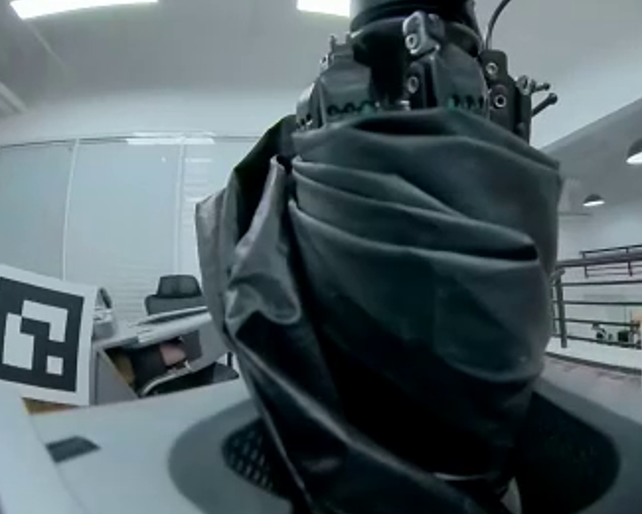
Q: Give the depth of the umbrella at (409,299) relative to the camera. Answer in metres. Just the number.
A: 0.073
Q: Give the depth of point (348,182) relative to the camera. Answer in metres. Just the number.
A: 0.079
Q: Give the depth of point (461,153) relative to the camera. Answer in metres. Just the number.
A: 0.067
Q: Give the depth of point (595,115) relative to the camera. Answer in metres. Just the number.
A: 1.634
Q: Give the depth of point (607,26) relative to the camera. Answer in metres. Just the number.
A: 1.251
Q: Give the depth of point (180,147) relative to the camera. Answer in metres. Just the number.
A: 2.926
